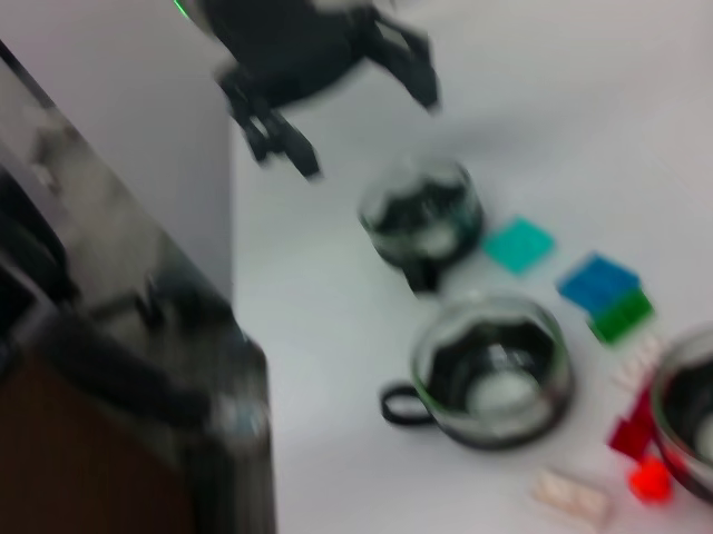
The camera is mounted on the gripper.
From the viewpoint of this photo, pixel (653,198) is 0.421 m away.
Along the camera's viewing axis, pixel (182,455) is 1.171 m out.
Along the camera's viewing axis, pixel (304,239) is 0.537 m out.
In camera coordinates, pixel (451,389) has a depth of 0.369 m.
The camera sees pixel (643,205) at a depth of 0.420 m.
Seen from the camera, pixel (485,353) lies at a depth of 0.377 m.
